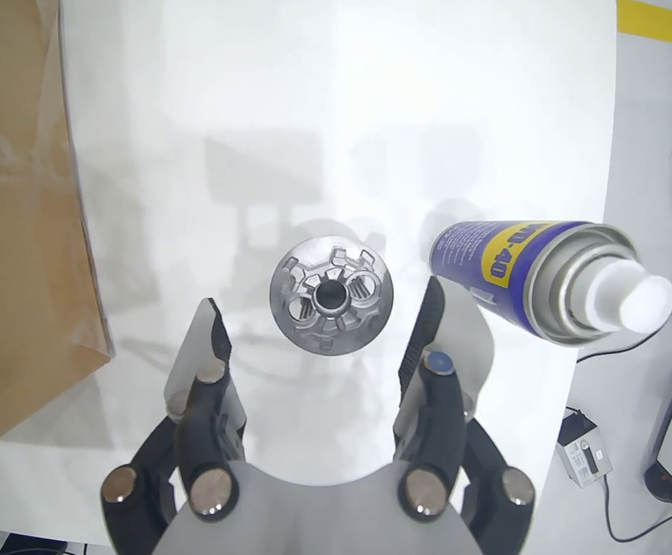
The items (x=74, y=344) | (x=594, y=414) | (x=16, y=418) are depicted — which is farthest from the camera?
(x=594, y=414)

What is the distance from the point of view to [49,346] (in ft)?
0.50

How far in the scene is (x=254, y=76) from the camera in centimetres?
16.2

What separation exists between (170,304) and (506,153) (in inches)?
9.34

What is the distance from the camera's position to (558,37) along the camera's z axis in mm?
161

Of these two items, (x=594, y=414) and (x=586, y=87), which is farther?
(x=594, y=414)

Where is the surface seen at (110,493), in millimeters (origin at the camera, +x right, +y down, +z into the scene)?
(-56, 54, 66)

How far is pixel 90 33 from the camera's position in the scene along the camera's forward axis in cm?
15.2

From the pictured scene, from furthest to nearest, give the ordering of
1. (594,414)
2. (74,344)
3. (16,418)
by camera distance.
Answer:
1. (594,414)
2. (74,344)
3. (16,418)

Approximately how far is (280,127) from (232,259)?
0.09 meters

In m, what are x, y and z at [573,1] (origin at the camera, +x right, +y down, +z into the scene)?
(0.143, -0.166, 0.156)

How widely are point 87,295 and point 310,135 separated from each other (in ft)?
0.58

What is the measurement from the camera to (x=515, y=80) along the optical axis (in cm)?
16.6

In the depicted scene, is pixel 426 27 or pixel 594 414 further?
pixel 594 414

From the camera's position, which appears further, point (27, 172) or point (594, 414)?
point (594, 414)

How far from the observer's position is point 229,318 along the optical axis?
19.4cm

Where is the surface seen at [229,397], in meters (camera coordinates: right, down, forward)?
(-0.031, 0.035, 0.081)

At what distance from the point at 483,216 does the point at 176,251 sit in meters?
0.20

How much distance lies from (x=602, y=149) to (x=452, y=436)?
0.21m

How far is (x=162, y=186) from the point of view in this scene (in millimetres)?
174

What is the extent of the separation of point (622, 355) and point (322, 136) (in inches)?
46.67

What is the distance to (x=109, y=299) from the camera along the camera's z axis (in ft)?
0.62

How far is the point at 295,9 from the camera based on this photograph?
155 mm
